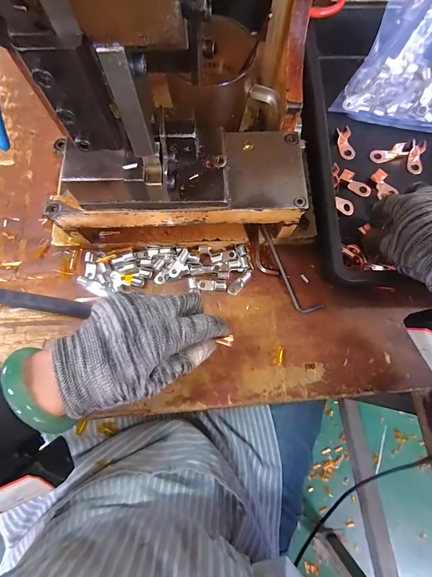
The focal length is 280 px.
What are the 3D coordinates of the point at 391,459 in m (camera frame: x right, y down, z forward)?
(0.558, 0.542, 0.896)

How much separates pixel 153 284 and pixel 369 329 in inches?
9.68

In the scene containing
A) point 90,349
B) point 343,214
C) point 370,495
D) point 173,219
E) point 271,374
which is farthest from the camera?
point 370,495

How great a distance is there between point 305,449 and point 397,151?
17.99 inches

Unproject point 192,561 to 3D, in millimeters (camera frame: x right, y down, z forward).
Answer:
(-18, 209, 214)

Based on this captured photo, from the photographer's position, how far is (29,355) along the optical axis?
8.17 inches

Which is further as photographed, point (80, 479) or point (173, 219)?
point (80, 479)

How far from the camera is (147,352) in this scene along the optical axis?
182 millimetres

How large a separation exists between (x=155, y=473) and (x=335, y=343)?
26.5 centimetres

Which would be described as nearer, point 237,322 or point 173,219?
point 173,219

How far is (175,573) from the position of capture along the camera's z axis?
0.198 meters

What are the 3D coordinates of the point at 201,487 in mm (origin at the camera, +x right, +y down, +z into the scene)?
(-17, 242, 340)

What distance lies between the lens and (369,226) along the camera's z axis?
32.3cm

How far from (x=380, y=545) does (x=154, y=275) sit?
65.5 centimetres

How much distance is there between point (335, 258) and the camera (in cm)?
26.1

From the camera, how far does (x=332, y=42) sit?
39.3 cm

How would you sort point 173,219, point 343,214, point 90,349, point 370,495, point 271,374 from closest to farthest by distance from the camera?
point 90,349, point 173,219, point 271,374, point 343,214, point 370,495

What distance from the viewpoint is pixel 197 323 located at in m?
0.203

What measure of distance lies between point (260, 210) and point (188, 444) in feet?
1.048

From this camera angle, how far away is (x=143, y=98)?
159 mm

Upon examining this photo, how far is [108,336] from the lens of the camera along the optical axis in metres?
0.192

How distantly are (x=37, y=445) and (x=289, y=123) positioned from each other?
1.241 feet
